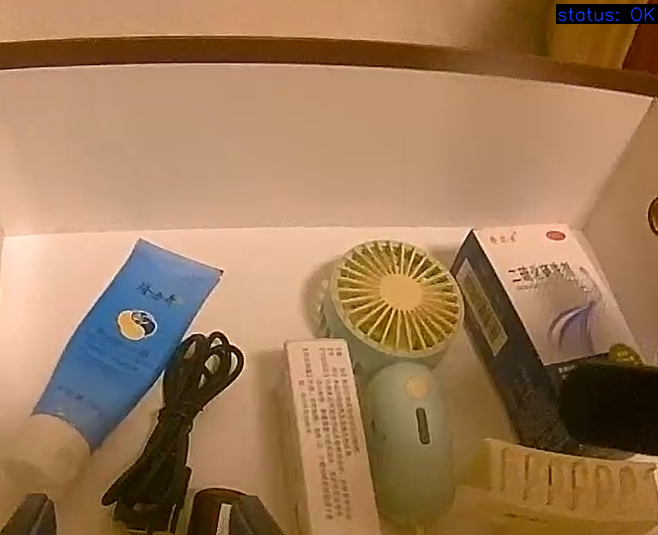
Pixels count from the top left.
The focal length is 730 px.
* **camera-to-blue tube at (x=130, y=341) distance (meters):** 0.31
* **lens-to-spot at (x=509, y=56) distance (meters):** 0.33
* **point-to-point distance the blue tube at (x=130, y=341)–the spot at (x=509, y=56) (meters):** 0.22
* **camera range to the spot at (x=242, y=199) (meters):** 0.36
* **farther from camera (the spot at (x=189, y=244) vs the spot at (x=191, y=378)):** spot at (x=189, y=244)
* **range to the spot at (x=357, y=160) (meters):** 0.35
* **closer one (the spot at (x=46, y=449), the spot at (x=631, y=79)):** spot at (x=46, y=449)
